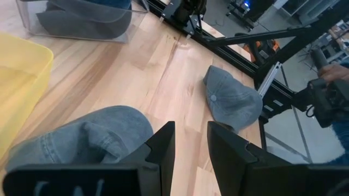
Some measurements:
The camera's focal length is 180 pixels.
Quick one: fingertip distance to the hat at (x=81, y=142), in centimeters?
Approx. 18.9 cm
